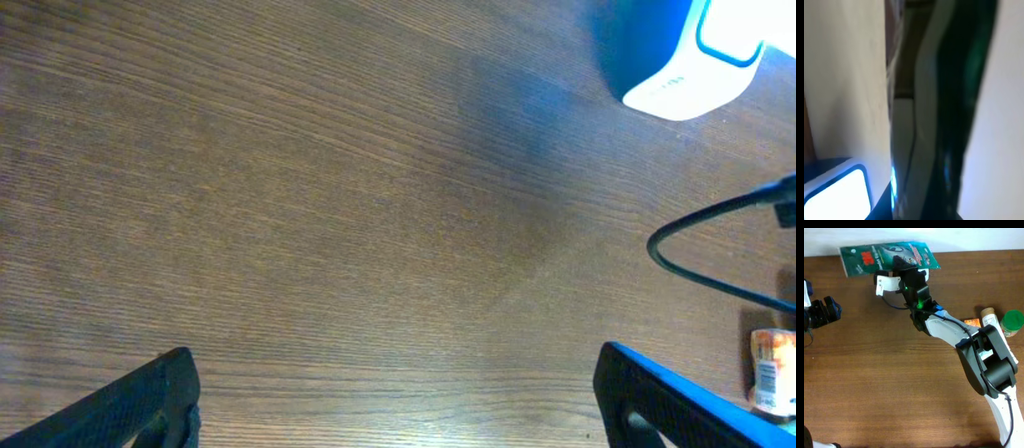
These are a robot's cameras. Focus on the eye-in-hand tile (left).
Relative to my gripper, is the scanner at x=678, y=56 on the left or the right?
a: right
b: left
a
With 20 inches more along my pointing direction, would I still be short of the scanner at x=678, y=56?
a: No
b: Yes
a
